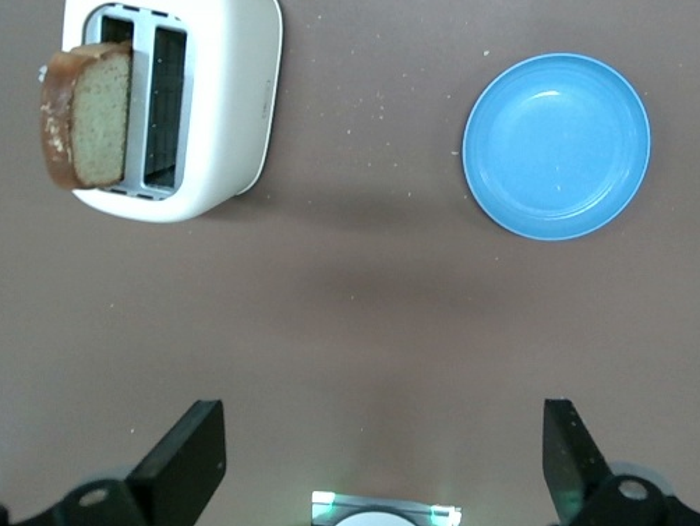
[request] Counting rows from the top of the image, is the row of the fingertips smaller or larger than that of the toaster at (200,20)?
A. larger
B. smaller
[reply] A. larger
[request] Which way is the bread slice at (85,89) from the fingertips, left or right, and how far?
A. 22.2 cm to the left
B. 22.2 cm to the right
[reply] A. 22.2 cm to the left
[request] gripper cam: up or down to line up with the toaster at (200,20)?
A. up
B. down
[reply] A. up
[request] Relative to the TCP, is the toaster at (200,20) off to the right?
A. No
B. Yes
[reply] A. No
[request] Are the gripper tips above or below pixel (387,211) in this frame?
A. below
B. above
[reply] A. below
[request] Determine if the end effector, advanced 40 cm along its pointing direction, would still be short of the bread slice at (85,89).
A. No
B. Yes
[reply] A. No
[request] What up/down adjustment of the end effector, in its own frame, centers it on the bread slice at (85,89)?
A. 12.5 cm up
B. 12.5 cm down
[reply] A. 12.5 cm up
